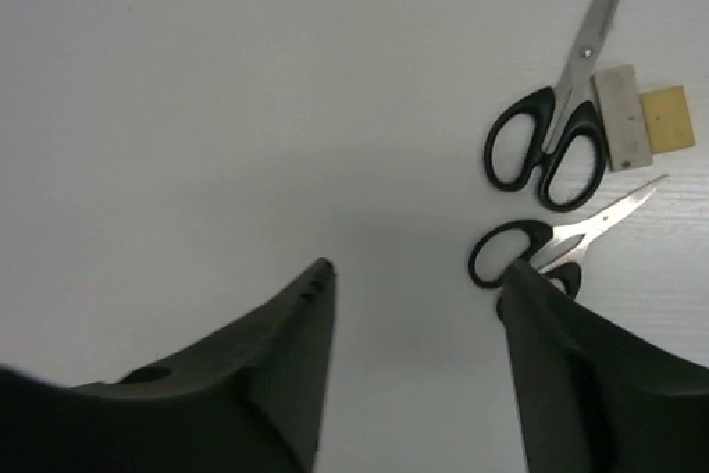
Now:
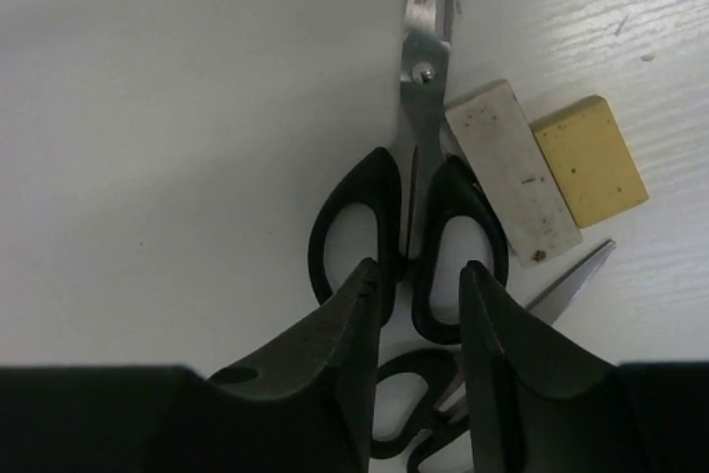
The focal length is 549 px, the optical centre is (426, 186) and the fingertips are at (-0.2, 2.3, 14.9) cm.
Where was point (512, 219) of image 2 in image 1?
[616, 138]
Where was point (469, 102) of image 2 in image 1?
[608, 70]
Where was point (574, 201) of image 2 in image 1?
[653, 136]
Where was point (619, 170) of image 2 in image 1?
[683, 125]
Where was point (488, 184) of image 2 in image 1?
[607, 116]
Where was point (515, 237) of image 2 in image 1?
[614, 149]
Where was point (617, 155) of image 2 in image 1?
[684, 115]
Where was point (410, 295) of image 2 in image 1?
[540, 176]
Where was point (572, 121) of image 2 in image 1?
[664, 91]
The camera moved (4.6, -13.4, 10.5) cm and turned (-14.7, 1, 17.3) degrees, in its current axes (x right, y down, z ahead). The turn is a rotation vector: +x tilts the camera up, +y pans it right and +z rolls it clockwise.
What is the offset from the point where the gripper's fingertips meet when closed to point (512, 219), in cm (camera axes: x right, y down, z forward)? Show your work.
Same point in image 1: (616, 138)
Lens distortion: small
Without the rotation = (616, 138) rotated by (14.7, -1, -17.3) degrees = (572, -66)
Parallax in y = -66 - 219 = -285 px
Pixels from centre = -66 - 186 = -252 px
Depth = (focal length * move down - pixels from centre * move ahead) / parallax = (549 * (-13.4) - (-252) * 10.5) / (-285) = (-7356.6 - (-2646)) / (-285) = -4710.6 / (-285) = 16.5 cm
Right of the camera = (x - centre x) * depth / focal length = (512 - 426) * 16.5 / 549 = 2.6 cm
Down from the camera = (y - centre y) * depth / focal length = (219 - 186) * 16.5 / 549 = 1.0 cm
Offset = (right, down, depth) - fingertips = (2.6, 1.0, 16.5) - (-0.2, 2.3, 14.9) = (2.8, -1.3, 1.6) cm
Would the fingertips close on that exact spot? no
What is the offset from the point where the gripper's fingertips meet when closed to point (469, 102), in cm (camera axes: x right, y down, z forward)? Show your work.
Same point in image 1: (608, 70)
Lens distortion: small
Without the rotation = (608, 70) rotated by (14.7, -1, -17.3) degrees = (547, -141)
Parallax in y = -141 - 102 = -243 px
Pixels from centre = -141 - 186 = -327 px
Depth = (focal length * move down - pixels from centre * move ahead) / parallax = (549 * (-13.4) - (-327) * 10.5) / (-243) = (-7356.6 - (-3433.5)) / (-243) = -3923.1 / (-243) = 16.1 cm
Right of the camera = (x - centre x) * depth / focal length = (469 - 426) * 16.1 / 549 = 1.3 cm
Down from the camera = (y - centre y) * depth / focal length = (102 - 186) * 16.1 / 549 = -2.5 cm
Offset = (right, down, depth) - fingertips = (1.3, -2.5, 16.1) - (-0.2, 2.3, 14.9) = (1.5, -4.8, 1.2) cm
Would the fingertips close on that exact spot? no
